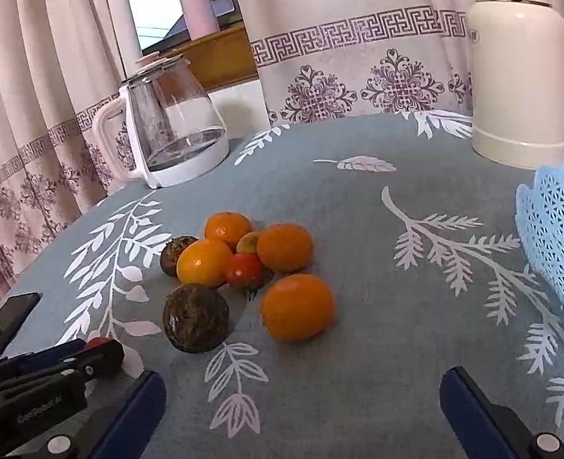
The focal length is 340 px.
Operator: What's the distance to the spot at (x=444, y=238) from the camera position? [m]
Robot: 0.228 meters
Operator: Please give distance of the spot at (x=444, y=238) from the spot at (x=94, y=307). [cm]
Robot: 30.2 centimeters
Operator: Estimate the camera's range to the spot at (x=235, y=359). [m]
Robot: 0.187 meters
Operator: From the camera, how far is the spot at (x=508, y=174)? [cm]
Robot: 28.8 centimeters
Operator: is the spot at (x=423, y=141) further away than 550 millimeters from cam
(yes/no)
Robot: no
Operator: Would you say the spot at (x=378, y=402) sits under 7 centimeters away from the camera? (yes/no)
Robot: no
